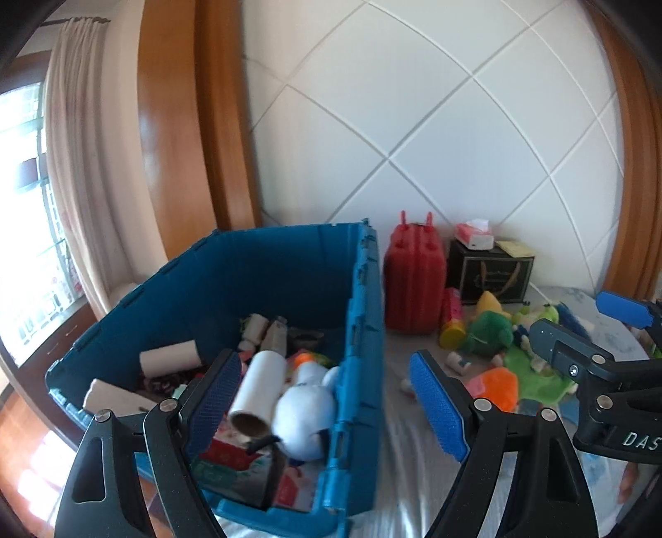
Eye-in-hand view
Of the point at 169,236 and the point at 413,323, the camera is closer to the point at 413,323.
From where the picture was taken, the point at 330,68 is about 58.1 centimetres away.
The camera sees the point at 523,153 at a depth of 56.5 centimetres.
